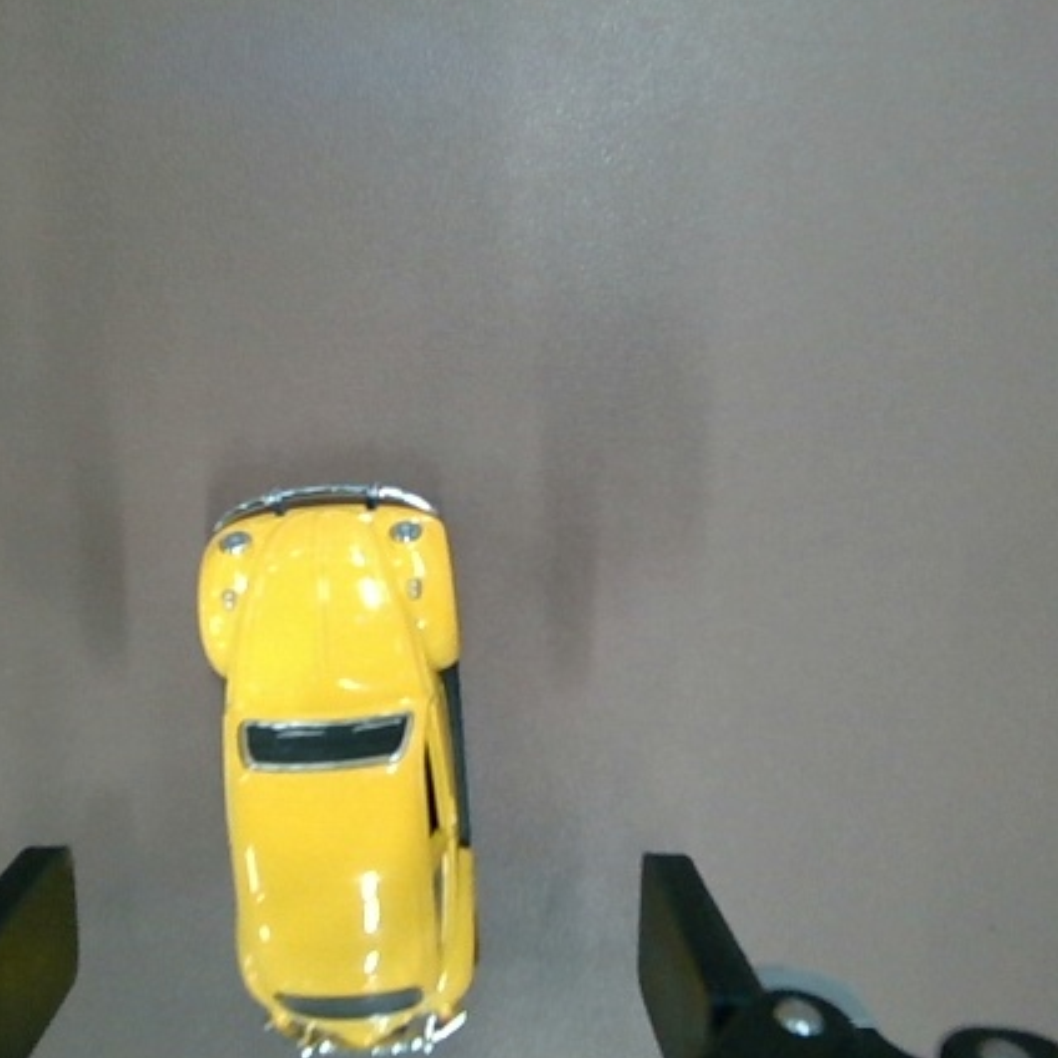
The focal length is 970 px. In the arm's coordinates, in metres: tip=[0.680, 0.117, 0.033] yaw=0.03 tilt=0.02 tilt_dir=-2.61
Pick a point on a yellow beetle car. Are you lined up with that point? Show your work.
Yellow beetle car: at (328, 600)
Spot straight below the gripper: (367, 874)
Error right in the picture ≈ -0.007 m
Error up in the picture ≈ 0.046 m
Picture right, in the arm's axes = (cos(yaw), sin(yaw)) = (cos(0.03), sin(0.03)) = (1.000, 0.030)
Picture up, in the arm's axes = (-sin(yaw), cos(yaw)) = (-0.030, 1.000)
Move = error right * picture right + error up * picture up = -0.007 * (1.000, 0.030) + 0.046 * (-0.030, 1.000) = (-0.008, 0.046) m
Goal = tip + move = (0.680, 0.117) + (-0.008, 0.046) = (0.672, 0.163) m
Distance to move = sqrt((-0.008)^2 + 0.046^2) = 0.047 m
Lined up (within 0.02 m)? 0.047 >= 0.02, so no
